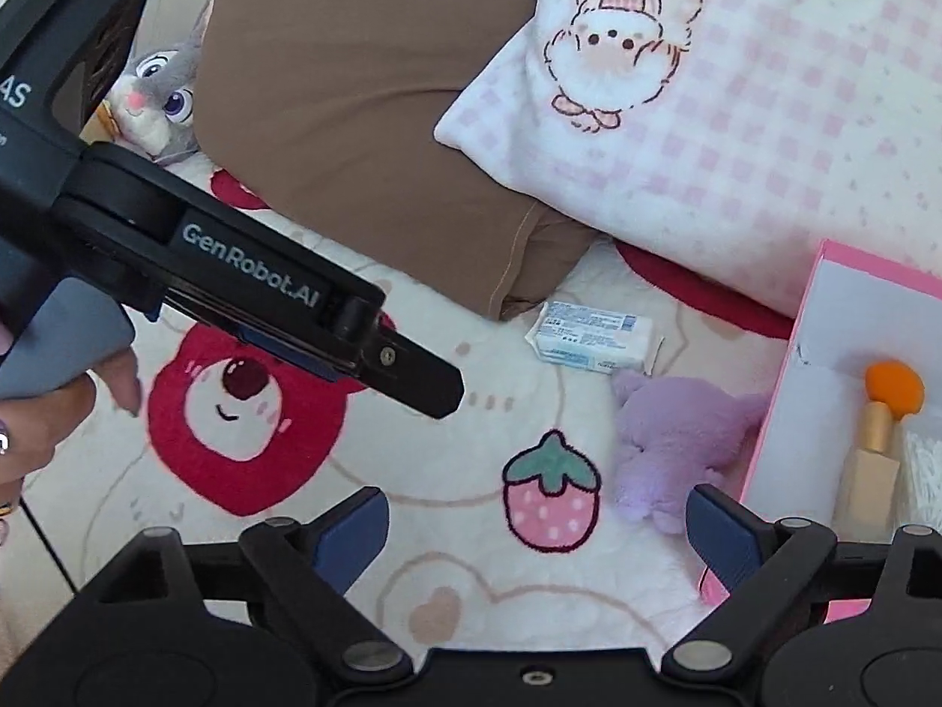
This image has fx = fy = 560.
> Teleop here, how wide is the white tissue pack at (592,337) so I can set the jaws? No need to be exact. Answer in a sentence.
I'd estimate 4 cm.
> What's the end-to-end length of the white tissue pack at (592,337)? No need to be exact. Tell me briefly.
Estimated 9 cm.
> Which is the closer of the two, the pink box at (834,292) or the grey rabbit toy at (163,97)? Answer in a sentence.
The pink box is the nearer one.
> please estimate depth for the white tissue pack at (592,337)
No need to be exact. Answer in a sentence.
The depth is 39 cm.
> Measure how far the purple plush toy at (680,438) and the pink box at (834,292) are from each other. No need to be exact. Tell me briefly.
Estimated: 14 cm.
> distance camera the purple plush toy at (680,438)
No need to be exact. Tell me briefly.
Depth: 32 cm.
